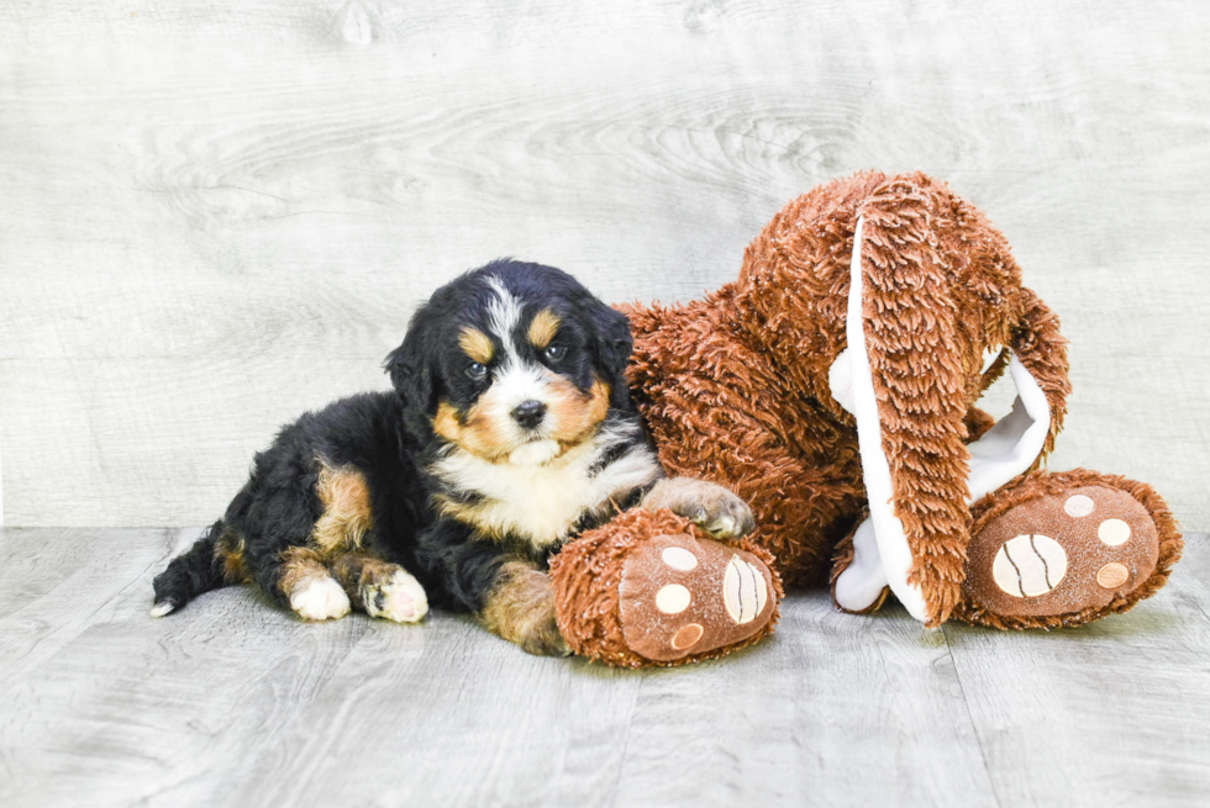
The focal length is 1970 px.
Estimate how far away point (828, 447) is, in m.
1.10
